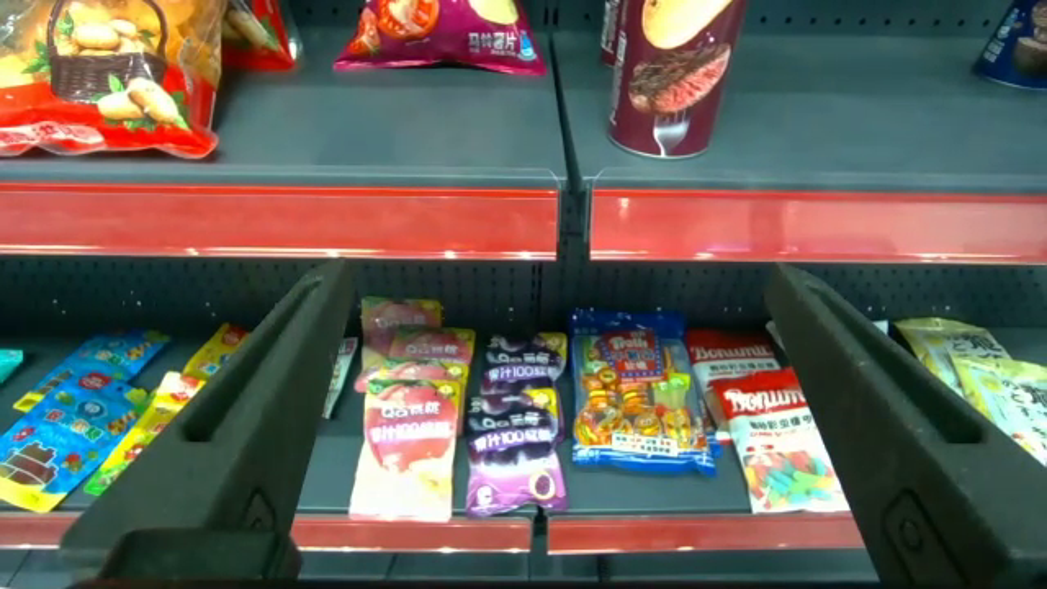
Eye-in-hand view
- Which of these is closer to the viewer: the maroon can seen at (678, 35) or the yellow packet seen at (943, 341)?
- The maroon can.
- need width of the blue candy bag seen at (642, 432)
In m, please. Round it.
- ~0.15 meters.
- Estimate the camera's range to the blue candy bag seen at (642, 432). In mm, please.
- ~631 millimeters.
